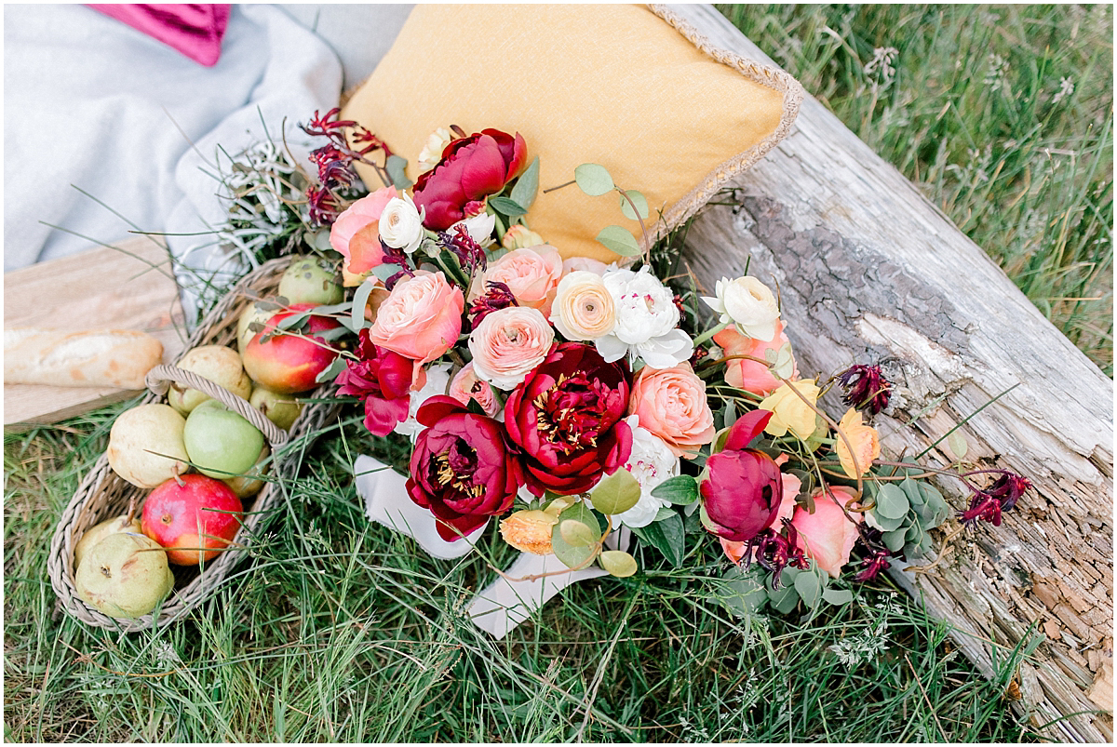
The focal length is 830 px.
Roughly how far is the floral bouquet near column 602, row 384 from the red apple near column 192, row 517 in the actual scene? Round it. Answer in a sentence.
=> That's roughly 14 inches.
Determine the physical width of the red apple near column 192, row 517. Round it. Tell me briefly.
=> roughly 3 inches
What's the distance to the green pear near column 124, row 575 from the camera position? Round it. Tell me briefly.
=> Approximately 25 inches.
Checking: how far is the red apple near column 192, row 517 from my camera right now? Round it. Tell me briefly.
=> About 26 inches.
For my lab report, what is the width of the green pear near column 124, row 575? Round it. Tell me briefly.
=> Around 3 inches across.
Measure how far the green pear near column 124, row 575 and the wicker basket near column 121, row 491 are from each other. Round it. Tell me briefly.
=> Close to 4 inches.
